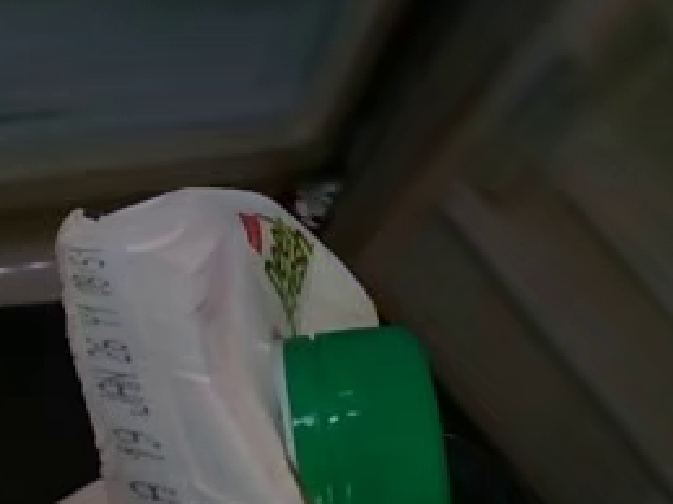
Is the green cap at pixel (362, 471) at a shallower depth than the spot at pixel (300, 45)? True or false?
true
